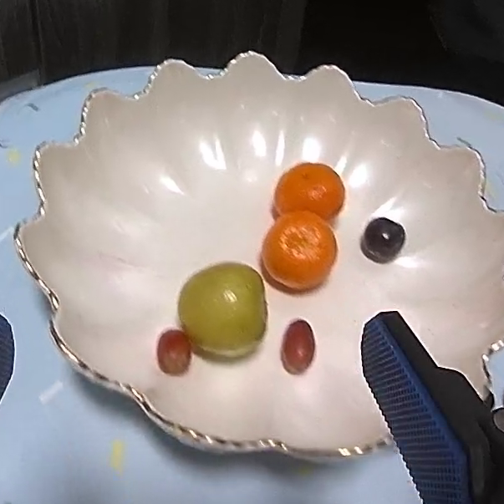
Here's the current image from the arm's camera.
**Question:** After exchanging the two side halves of this picture, would the right half contain the part of the white scalloped bowl near <162, 186>?
**Answer:** yes

**Question:** To tow the white scalloped bowl near <162, 186> further from the centre of the photo, which side of it should the rope be tied to, right or left?
**Answer:** left

